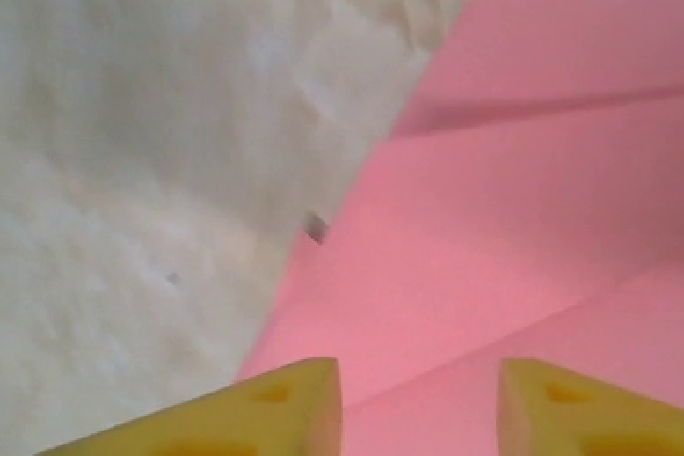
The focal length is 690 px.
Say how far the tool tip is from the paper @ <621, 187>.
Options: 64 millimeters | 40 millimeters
64 millimeters
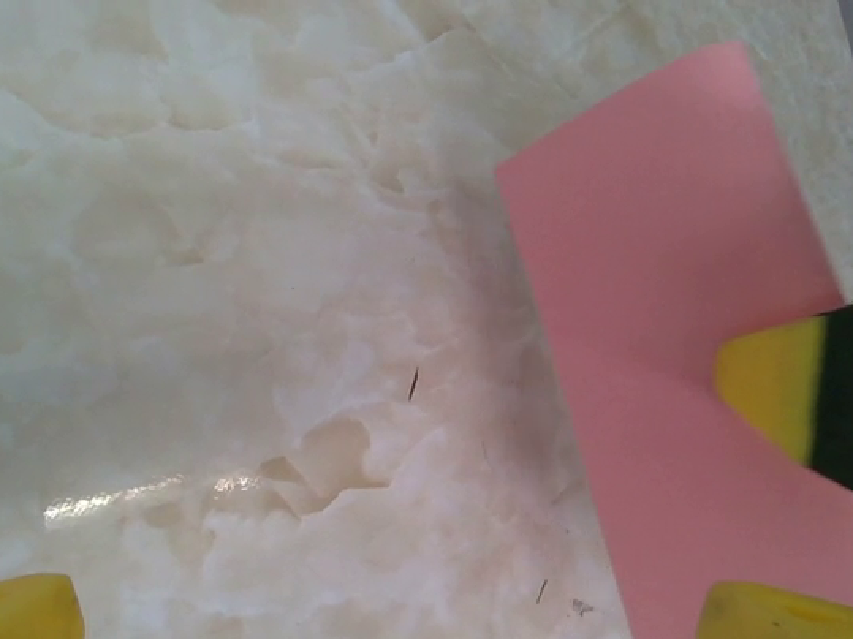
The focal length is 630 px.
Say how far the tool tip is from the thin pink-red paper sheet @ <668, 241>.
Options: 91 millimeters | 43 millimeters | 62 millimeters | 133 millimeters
133 millimeters
